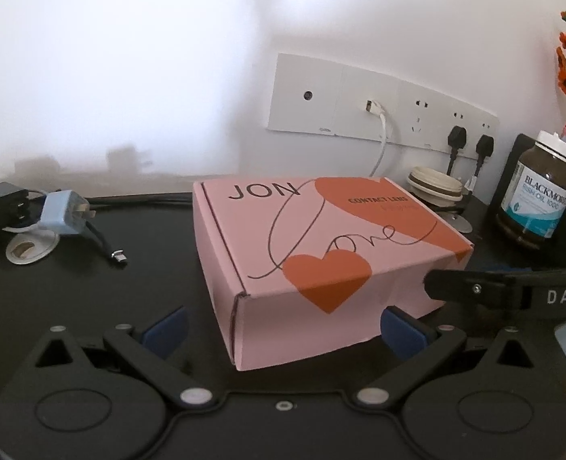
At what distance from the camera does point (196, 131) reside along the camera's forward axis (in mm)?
309

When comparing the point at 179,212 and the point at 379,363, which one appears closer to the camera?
the point at 379,363

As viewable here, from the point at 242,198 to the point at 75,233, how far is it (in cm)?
14.9

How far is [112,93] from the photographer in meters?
0.257

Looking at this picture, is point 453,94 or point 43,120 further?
point 453,94

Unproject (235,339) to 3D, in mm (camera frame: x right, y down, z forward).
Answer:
(-22, 52, 135)

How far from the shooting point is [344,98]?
33.3cm

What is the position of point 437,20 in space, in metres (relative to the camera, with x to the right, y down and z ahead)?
(0.213, -0.293, 0.303)

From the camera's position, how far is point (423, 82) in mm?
350

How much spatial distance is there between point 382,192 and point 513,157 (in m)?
0.387

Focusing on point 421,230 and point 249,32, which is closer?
point 421,230

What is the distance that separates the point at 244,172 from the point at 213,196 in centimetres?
16.8

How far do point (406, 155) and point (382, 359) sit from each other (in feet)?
1.055

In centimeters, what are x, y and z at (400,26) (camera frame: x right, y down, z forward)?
(15.0, -26.2, 30.0)

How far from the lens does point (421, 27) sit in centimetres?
30.6

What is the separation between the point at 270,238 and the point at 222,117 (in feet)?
0.677

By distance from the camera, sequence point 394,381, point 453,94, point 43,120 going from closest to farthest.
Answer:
point 394,381
point 43,120
point 453,94

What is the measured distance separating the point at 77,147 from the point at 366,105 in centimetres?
34.7

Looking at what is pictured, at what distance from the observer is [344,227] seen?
0.589ft

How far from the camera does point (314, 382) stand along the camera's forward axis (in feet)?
0.501

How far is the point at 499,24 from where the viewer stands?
31.8 cm

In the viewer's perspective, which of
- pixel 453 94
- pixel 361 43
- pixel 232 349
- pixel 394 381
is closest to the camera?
pixel 394 381

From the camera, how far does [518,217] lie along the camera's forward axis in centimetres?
32.5
